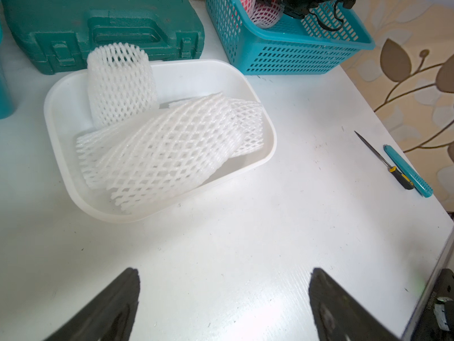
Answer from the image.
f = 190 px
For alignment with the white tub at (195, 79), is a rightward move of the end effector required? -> No.
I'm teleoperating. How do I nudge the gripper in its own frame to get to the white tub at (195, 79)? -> Left by 45 mm; up by 71 mm; forward by 249 mm.
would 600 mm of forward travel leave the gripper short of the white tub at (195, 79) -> No.
